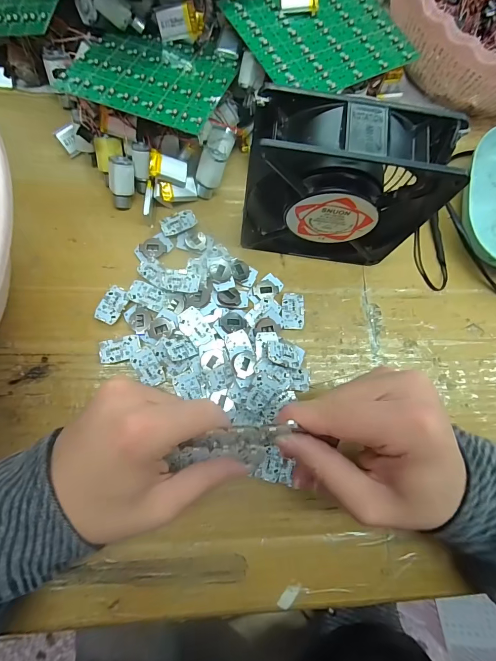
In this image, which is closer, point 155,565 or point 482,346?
point 155,565

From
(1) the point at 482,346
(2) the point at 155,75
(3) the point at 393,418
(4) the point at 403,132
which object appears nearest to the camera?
(3) the point at 393,418

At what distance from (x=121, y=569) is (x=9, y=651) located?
3.500 feet

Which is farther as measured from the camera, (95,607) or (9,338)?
(9,338)

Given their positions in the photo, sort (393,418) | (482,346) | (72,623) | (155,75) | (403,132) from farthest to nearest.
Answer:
(482,346) → (155,75) → (72,623) → (403,132) → (393,418)

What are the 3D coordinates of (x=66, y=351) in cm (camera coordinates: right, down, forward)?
(-13.7, 1.6, 25.3)

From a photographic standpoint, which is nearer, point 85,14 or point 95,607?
point 95,607

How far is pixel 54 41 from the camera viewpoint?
266 mm

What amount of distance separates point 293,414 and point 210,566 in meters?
0.14

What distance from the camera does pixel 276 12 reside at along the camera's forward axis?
0.26 meters

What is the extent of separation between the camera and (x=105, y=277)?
0.27 meters

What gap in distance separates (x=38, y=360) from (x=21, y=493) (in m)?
0.11

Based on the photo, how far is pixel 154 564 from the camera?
8.97 inches

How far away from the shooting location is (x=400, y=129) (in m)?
0.18

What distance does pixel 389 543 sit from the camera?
246mm

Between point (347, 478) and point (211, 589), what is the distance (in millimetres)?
136

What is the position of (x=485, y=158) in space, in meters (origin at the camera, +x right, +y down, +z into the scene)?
(0.219, -0.159, 0.309)

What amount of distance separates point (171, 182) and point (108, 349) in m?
0.14

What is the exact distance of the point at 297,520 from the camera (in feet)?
0.79

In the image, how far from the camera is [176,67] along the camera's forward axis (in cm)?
25.4

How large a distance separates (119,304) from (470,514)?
25.8 centimetres

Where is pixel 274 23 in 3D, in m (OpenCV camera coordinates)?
(0.021, -0.234, 0.255)

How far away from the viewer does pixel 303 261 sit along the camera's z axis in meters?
0.29
